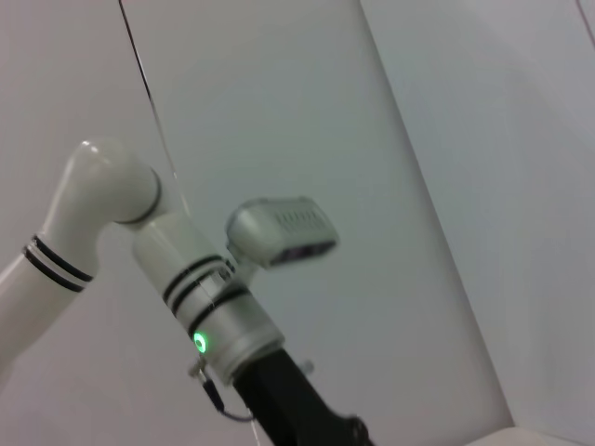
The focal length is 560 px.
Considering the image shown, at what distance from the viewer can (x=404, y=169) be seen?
883mm

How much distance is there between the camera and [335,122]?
86.6 cm

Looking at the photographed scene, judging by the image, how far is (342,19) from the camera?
0.871 m

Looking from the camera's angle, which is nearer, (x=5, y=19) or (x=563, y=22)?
(x=563, y=22)

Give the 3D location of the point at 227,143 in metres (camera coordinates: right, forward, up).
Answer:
(-0.114, 0.841, 0.121)

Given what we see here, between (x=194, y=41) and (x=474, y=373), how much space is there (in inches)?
25.89

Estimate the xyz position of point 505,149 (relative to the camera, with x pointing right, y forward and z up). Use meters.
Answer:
(0.243, 0.684, 0.091)

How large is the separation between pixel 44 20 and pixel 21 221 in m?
0.284

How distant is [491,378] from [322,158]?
1.413 feet

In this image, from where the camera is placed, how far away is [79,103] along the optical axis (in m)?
0.804

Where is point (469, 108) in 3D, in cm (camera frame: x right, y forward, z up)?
(21.2, 72.7, 14.9)

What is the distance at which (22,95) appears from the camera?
0.789 m

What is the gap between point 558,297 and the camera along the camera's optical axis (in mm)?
674

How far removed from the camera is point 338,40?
0.868 metres

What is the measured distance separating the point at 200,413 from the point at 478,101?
0.567 m

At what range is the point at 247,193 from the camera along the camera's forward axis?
0.842 meters

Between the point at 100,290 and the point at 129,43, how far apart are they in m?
0.357

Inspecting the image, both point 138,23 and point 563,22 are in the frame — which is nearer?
point 563,22

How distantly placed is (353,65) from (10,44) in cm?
49.1

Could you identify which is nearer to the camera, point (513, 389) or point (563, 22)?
point (563, 22)

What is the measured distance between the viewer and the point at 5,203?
30.53 inches
